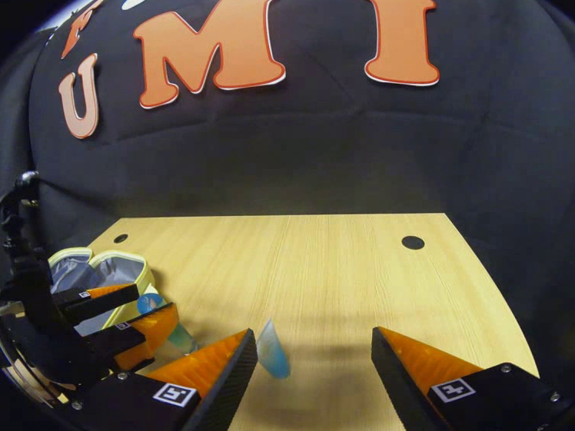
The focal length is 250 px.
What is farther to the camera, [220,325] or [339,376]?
[220,325]

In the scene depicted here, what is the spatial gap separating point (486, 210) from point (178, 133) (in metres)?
0.843

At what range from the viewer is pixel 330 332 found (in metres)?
0.326

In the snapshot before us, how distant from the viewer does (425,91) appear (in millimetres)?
390

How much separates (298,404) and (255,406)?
2.19 inches

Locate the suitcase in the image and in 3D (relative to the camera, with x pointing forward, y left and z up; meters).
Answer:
(102, 267), at (0.472, 0.460, -0.138)

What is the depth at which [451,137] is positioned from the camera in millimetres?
443

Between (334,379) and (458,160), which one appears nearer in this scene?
(334,379)

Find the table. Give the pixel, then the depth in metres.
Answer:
(313, 272), 0.455 metres

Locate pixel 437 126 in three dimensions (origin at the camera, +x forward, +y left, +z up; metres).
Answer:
(0.435, -0.321, 0.226)

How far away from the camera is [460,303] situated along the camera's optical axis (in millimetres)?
319

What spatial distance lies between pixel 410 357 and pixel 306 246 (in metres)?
0.437

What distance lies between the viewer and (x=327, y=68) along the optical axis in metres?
0.396

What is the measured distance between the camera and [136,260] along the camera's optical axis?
44.1 cm

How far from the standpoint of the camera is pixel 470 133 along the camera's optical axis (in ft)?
1.391

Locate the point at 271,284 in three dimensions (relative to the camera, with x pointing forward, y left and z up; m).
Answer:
(0.437, 0.030, -0.143)

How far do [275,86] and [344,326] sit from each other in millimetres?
504

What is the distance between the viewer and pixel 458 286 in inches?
13.96

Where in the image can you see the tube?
[273,353]

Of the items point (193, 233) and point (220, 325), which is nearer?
point (220, 325)
